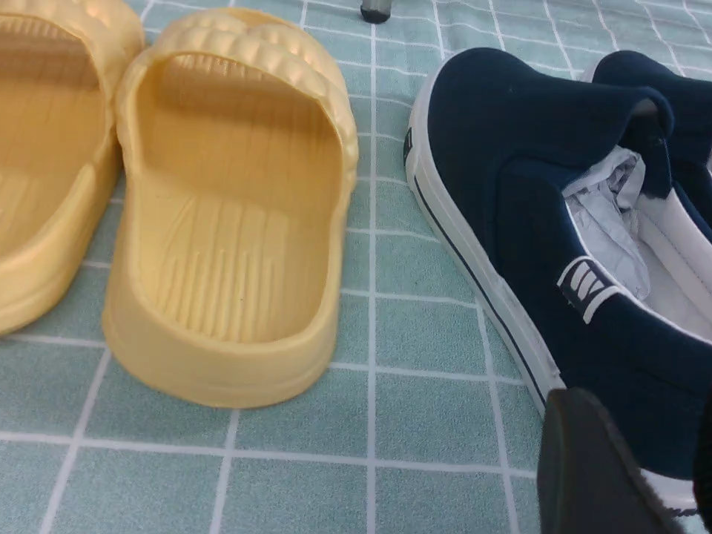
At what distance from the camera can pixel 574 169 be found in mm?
268

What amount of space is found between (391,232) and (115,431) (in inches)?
6.25

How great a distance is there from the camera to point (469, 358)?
0.950 feet

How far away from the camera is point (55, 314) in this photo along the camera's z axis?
265 millimetres

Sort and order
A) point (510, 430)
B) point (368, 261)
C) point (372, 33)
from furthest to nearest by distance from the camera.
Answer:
point (372, 33) → point (368, 261) → point (510, 430)

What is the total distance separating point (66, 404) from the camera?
0.24 m

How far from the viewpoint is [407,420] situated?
26.5cm

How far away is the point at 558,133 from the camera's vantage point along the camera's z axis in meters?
0.27

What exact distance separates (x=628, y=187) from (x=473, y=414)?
0.398ft

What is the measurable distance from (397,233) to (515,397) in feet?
0.33

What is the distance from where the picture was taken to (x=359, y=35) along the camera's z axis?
1.521 feet

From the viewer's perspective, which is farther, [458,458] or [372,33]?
[372,33]

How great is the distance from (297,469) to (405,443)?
0.04 metres

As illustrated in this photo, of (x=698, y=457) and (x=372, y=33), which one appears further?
(x=372, y=33)

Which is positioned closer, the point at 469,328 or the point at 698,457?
the point at 698,457

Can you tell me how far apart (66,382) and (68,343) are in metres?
0.02

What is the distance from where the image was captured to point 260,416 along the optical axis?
256mm

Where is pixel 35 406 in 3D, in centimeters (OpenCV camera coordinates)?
(-11.2, 4.9, 24.1)

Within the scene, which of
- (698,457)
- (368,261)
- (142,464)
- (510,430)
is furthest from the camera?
(368,261)

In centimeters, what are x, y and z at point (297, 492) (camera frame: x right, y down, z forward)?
(-2.1, 8.0, 23.8)

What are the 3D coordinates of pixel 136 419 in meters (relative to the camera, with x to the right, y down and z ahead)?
(-0.079, 0.055, 0.245)

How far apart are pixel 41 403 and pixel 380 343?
0.13 m

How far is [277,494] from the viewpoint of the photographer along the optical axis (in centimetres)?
23.7
